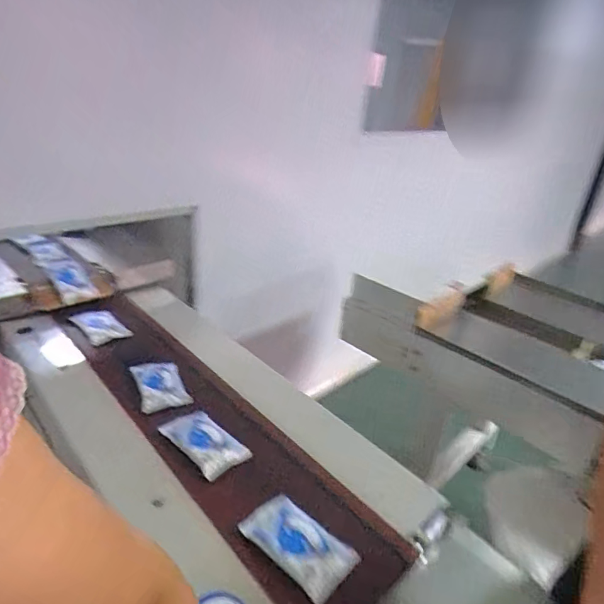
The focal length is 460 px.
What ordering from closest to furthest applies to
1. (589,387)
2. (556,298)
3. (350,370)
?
1. (589,387)
2. (556,298)
3. (350,370)

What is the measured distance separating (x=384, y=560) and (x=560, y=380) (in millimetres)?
849

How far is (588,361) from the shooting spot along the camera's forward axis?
1194 mm

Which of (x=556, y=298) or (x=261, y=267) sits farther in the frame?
(x=261, y=267)

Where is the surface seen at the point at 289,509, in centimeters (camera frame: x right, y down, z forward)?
(-1.8, 29.7, 65.7)

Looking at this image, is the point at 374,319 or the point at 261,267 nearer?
the point at 374,319

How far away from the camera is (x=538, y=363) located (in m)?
1.274

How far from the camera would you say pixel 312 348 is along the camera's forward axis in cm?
170.8

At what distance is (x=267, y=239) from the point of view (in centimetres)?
172.6

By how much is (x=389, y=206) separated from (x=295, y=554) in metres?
0.908

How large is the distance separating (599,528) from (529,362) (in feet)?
2.283

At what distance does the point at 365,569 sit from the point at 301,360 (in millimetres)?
1198

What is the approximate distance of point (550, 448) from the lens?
3.800 feet

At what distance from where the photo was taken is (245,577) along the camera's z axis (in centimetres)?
58.4

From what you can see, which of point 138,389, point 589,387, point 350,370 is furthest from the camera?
point 350,370

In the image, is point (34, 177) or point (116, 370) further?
point (34, 177)

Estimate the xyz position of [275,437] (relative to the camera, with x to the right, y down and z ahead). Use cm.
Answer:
(-4.6, 23.6, 79.9)

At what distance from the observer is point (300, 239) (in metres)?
1.582

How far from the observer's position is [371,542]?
646mm

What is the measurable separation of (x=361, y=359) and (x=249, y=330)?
0.550 metres

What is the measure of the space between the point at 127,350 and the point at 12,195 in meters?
0.598

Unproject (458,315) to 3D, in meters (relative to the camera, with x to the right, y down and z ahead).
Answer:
(0.486, 0.042, 1.425)

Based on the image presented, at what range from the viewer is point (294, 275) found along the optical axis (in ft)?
5.465
